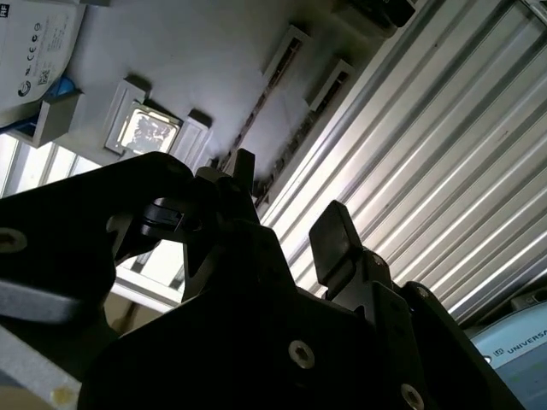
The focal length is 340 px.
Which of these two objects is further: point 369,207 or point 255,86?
point 369,207

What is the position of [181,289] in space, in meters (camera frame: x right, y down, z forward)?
(-0.088, 0.083, 0.328)

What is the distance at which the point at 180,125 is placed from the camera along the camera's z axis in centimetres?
24.0

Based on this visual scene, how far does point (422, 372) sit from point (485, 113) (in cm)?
24.4

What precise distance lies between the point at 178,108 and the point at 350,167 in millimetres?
139

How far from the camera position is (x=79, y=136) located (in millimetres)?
244

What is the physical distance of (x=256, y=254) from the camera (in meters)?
0.084

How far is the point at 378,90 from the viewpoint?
242mm

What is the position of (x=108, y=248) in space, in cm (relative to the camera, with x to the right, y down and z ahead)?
(-3.6, 1.0, 7.3)

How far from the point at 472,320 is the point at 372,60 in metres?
0.298

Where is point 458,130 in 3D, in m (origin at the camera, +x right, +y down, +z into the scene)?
(0.143, -0.057, 0.257)

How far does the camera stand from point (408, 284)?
11.6cm

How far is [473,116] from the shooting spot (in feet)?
0.827

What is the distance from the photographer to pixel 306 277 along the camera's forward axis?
32.4cm

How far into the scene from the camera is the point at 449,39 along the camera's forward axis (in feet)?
0.742

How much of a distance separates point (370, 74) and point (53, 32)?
0.196 metres

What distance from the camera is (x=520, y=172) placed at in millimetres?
276

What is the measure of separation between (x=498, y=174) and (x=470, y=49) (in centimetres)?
10.7

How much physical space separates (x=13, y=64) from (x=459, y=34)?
0.265m

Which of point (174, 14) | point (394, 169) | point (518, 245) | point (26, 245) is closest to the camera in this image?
point (26, 245)

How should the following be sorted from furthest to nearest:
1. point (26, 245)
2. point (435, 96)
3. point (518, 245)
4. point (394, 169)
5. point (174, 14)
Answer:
point (518, 245), point (394, 169), point (435, 96), point (174, 14), point (26, 245)

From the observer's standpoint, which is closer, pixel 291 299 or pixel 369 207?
pixel 291 299
